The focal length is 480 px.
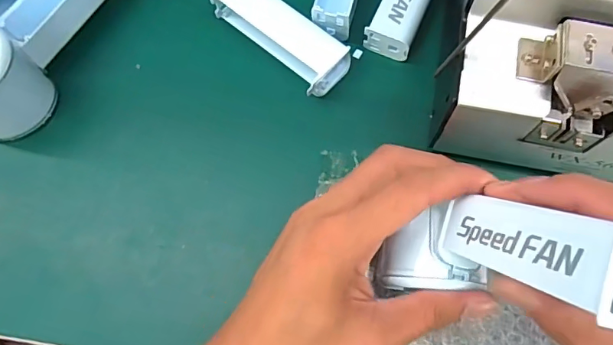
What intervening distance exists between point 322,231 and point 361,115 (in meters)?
0.128

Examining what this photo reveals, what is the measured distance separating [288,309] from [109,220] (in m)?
0.152

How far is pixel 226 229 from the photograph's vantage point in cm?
30.7

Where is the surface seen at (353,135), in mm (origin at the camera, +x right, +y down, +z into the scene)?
(33, -26, 322)

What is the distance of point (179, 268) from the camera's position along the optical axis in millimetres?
299

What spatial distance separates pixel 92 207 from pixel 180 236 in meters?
0.060

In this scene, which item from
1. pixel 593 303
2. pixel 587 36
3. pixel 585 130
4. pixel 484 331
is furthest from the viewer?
pixel 484 331

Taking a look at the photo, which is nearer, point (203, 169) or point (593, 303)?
point (593, 303)

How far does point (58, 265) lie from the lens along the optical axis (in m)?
0.310

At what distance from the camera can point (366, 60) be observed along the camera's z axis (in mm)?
336

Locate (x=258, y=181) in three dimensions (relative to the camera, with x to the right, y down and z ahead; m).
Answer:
(-0.029, 0.005, 0.315)

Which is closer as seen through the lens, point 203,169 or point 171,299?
point 171,299

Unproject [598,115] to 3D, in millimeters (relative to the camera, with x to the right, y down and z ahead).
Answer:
(151, -29, 230)

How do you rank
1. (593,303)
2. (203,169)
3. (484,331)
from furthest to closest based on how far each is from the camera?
(203,169) → (484,331) → (593,303)

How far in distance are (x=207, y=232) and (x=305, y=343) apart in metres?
0.116

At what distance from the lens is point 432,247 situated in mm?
238

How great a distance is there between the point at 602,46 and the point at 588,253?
12.1 cm

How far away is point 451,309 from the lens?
0.230 metres

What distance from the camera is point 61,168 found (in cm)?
33.1

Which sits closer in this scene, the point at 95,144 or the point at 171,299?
the point at 171,299

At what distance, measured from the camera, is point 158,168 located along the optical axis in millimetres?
326

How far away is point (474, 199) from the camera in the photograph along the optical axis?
0.221 meters

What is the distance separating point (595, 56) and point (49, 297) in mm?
327
